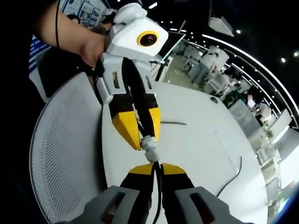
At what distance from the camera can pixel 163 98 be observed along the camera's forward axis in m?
0.545

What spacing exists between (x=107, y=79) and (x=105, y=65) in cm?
2.1

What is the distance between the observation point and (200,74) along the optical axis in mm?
3133

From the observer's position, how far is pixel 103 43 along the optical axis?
102 millimetres

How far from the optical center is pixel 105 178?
0.663 feet

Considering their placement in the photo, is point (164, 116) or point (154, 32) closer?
point (154, 32)

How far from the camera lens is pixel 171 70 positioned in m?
3.535

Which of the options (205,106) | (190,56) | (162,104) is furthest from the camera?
(190,56)

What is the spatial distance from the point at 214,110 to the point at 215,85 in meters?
2.445

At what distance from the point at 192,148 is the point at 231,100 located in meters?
2.400

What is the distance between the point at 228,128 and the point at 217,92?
2505 mm

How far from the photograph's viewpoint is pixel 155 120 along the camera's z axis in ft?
0.440

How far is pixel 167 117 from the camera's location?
1.454 feet

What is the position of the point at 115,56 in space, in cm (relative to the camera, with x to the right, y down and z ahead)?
(-5.4, -8.4, 11.2)

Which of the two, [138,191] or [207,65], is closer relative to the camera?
[138,191]

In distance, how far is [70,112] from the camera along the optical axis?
7.24 inches

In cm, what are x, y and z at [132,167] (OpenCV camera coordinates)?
(-6.2, 14.6, 24.8)
